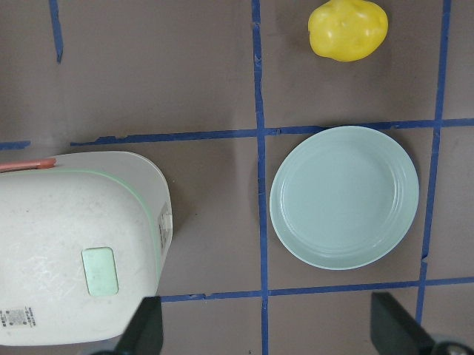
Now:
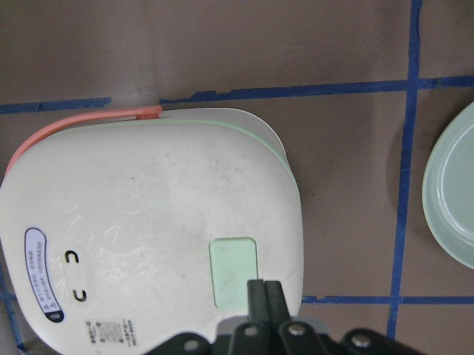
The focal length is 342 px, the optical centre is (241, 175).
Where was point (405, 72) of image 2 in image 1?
[254, 123]
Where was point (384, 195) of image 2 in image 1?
[248, 213]
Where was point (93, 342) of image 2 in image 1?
[4, 325]
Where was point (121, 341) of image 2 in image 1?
[25, 323]
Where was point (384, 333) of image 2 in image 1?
[260, 320]
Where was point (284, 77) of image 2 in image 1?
[167, 126]
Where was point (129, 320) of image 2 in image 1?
[29, 307]
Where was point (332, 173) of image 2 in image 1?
[209, 197]
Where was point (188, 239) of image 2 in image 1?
[67, 250]
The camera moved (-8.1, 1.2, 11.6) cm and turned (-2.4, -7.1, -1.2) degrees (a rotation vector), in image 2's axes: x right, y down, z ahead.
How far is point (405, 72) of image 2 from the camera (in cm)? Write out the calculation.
Match in image 1: (254, 123)
Lens distortion: small
With the camera's turn undone = (254, 123) rotated by (2.4, 7.1, 1.2) degrees = (298, 108)
Parallax in x = 298 − 405 = -107 px
Pixels from centre = 298 − 241 = 57 px
Depth = (focal length × move right − pixels from centre × move ahead) / parallax = (342 × (-8.1) − 57 × 11.6) / (-107) = (-2770.2 − 661.2) / (-107) = -3431.4 / (-107) = 32.1 cm
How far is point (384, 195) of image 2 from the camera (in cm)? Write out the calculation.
Match in image 1: (248, 213)
Lens distortion: small
With the camera's turn undone = (248, 213) rotated by (2.4, 7.1, 1.2) degrees = (290, 199)
Parallax in x = 290 − 384 = -94 px
Pixels from centre = 290 − 241 = 49 px
Depth = (focal length × move right − pixels from centre × move ahead) / parallax = (342 × (-8.1) − 49 × 11.6) / (-94) = (-2770.2 − 568.4) / (-94) = -3338.6 / (-94) = 35.5 cm
